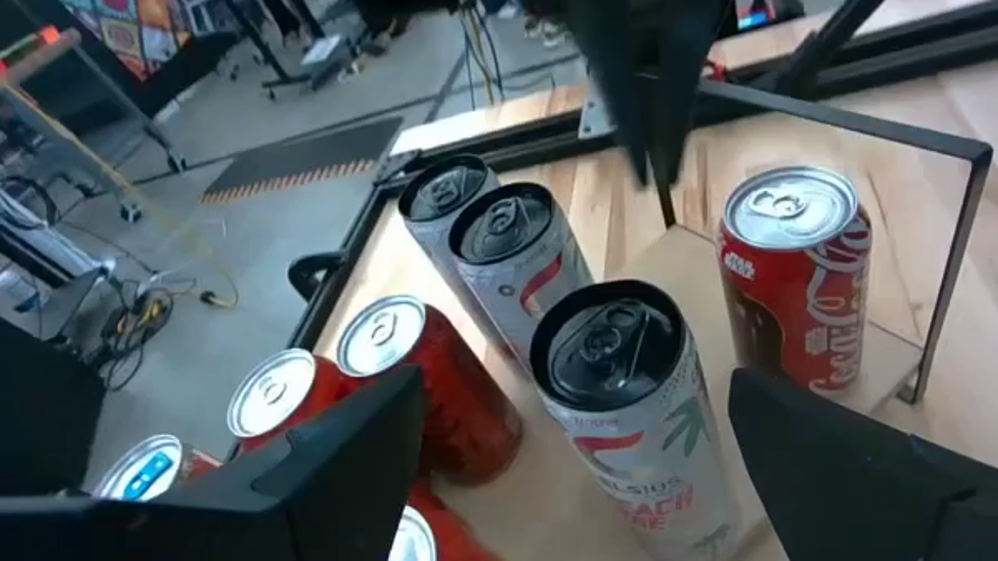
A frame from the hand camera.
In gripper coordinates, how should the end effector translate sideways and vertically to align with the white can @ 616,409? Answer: Right 1.7 cm, down 3.5 cm.
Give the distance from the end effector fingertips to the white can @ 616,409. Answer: 6.3 cm.
